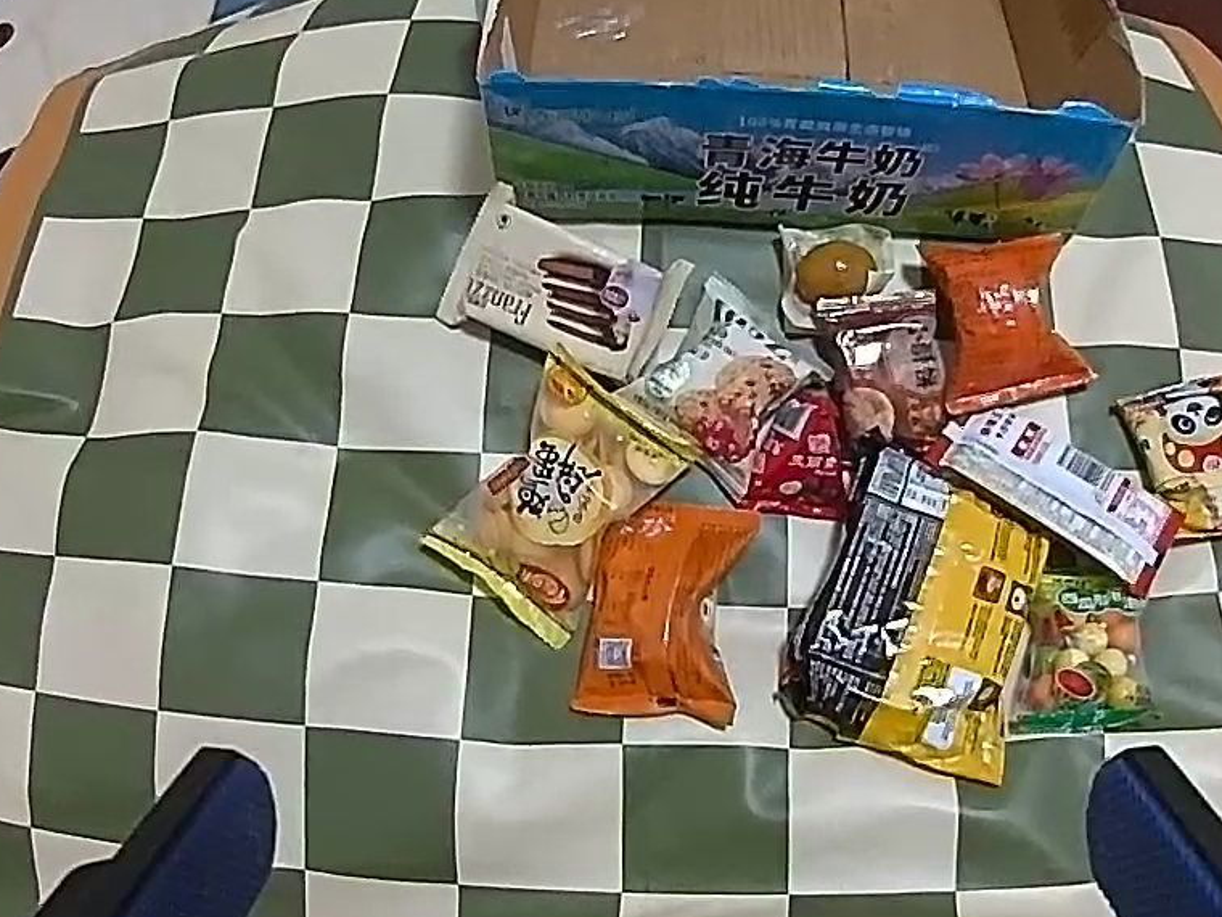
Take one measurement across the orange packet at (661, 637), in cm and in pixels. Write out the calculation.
True size ≈ 9.4 cm
Edge pixels: (651, 715), (681, 503)
Size in the image = √((681 - 651)² + (715 - 503)²) = 214 px
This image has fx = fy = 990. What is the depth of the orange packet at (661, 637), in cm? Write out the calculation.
Distance = focal length · true size / size in the image = 990 · 9.4 / 214 = 43.5 cm
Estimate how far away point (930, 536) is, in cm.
43.5
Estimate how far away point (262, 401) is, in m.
0.443
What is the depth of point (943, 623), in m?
0.424
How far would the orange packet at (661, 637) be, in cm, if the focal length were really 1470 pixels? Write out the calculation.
Distance = focal length · true size / size in the image = 1470 · 9.4 / 214 = 64.6 cm
